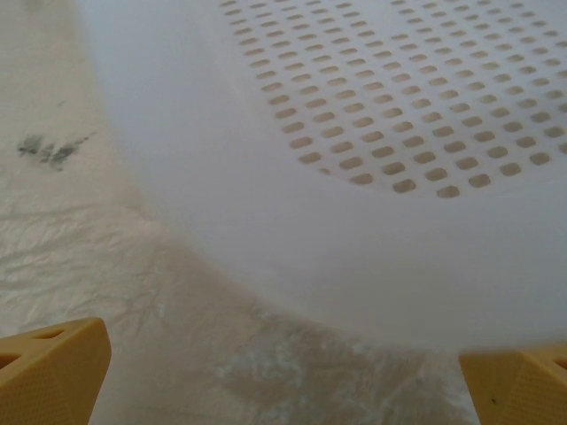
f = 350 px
Input: Which one's nearer, the point at <396, 284> or the point at <429, 18>?
Output: point at <396, 284>
Input: What distance is the point at <174, 120> from the camera at? I need it in cm. Just the number.
Output: 17.4
Input: Can you tell how far the point at <510, 227> is from the camera? I need it in cm. Just the number.
Output: 14.4
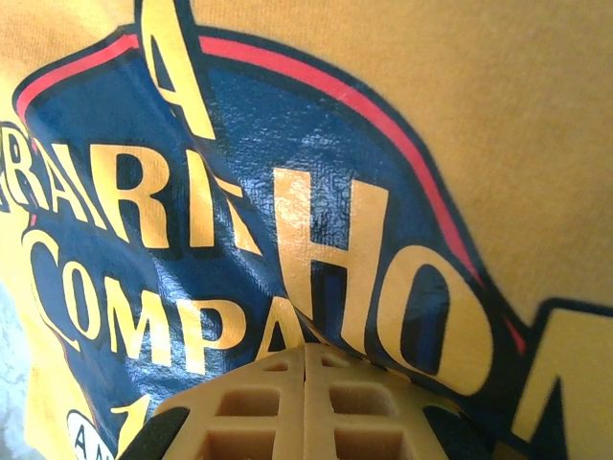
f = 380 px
Input: Which one's nearer, the point at <526, 179> or the point at <175, 248>?
Output: point at <526, 179>
Input: What distance is the point at <222, 301> from the camera at? I need it in cm. Just the number.
Output: 8.6
Input: Can you tell how far the point at <287, 232> is from the camera? I need it in cm. Just the number.
Output: 6.6
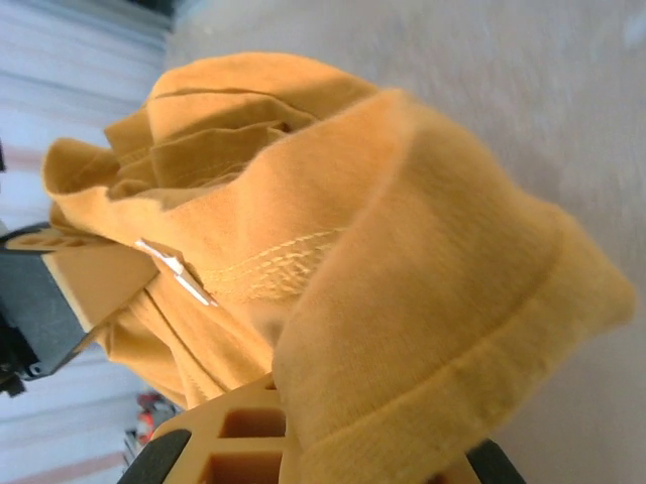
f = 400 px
Input: Which one's nearer, the point at <66, 160> or the point at <192, 34>?
Output: point at <66, 160>
Input: What distance is the point at <76, 213> from the camera at? I need it in cm. Just the number.
Output: 15.8
Input: Can you tell how far the point at <392, 391> is from the camera? I need it in cm. Just the number.
Output: 6.1
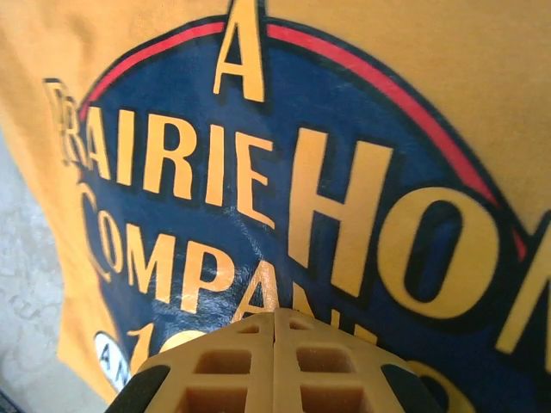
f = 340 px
Input: Which one's nearer, the point at <260, 74> or the point at <114, 36>?
Output: point at <260, 74>
Input: What distance is the point at <202, 27> from the camera at? I need it in cm. Just the number.
Output: 8.0
Input: Can you tell how far the point at <132, 91> is from the camera? I need it in cm. Just the number.
Output: 9.7
